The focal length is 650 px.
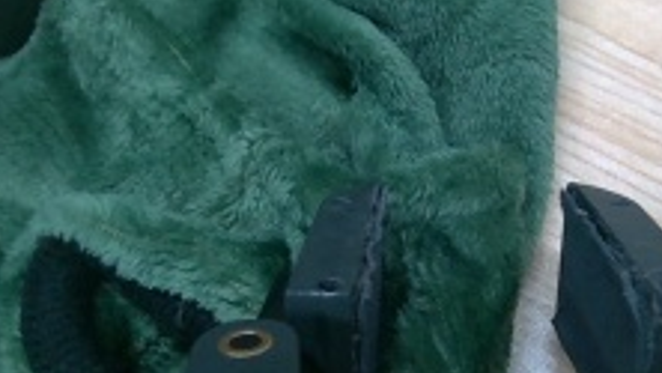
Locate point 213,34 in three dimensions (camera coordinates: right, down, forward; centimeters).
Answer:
(-2.6, -3.4, 15.1)

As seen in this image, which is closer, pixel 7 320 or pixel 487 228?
pixel 487 228

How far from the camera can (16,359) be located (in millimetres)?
105

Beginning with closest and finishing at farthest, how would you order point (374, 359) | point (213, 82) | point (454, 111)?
point (374, 359) < point (454, 111) < point (213, 82)

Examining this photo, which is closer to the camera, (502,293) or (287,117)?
(502,293)

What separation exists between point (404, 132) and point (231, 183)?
0.092 feet

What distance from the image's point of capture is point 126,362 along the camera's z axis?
3.59 inches

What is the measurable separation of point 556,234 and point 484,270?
3.3 cm

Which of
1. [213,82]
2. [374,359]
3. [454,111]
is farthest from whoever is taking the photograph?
[213,82]

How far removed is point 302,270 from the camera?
7.3cm

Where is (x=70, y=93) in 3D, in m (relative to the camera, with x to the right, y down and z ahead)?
(-0.054, -0.019, 0.144)

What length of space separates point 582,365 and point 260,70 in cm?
8.6

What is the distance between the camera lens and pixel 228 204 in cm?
10.0

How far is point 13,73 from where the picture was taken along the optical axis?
14.5 centimetres

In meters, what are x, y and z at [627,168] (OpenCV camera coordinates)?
(0.058, -0.004, 0.120)

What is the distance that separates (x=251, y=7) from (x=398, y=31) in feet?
0.163

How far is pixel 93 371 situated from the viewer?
0.287ft

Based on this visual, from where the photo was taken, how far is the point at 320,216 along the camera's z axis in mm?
84

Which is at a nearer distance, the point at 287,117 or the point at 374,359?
the point at 374,359

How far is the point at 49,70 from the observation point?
146mm

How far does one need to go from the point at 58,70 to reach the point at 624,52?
0.397ft

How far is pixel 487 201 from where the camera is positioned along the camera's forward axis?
0.088 m
